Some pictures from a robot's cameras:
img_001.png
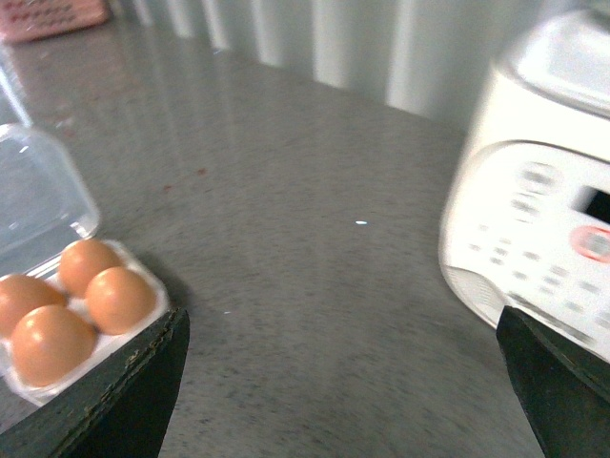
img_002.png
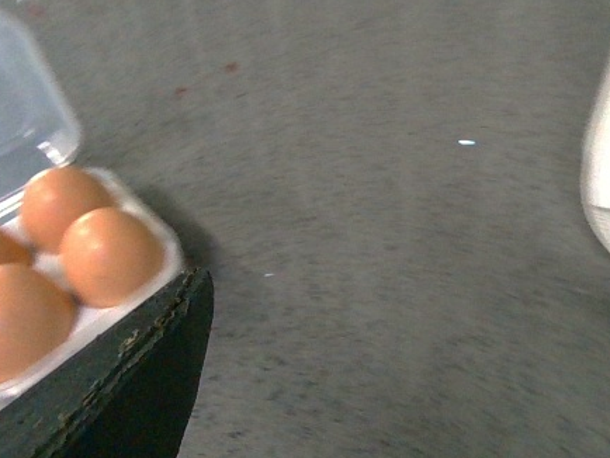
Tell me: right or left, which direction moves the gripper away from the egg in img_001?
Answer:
right
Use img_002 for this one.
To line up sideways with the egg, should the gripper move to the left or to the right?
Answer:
left
